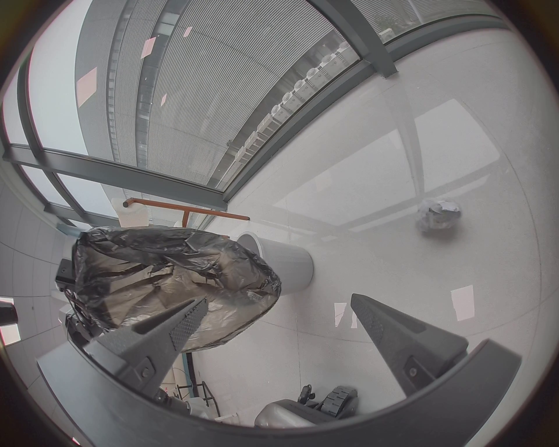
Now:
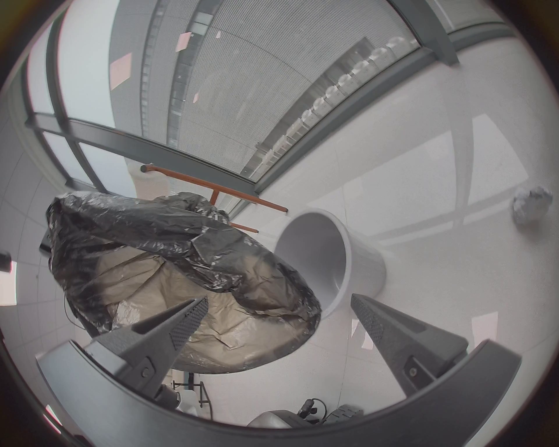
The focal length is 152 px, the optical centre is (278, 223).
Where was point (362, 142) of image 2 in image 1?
[314, 151]
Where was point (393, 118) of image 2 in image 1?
[341, 125]
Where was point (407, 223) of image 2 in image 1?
[351, 225]
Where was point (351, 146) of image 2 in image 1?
[305, 155]
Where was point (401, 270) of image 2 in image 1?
[348, 265]
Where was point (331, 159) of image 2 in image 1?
[289, 167]
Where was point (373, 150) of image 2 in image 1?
[322, 158]
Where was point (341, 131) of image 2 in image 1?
[296, 139]
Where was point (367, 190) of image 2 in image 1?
[318, 197]
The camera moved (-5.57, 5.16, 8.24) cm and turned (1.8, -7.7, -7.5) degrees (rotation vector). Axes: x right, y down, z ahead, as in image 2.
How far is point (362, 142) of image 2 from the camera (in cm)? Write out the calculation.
Same point in image 1: (314, 151)
Lens distortion: too large to triangulate
Depth by eye ≈ 49.5 cm
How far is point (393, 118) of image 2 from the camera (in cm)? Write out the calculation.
Same point in image 1: (341, 125)
Lens distortion: too large to triangulate
Depth by eye ≈ 39.1 cm
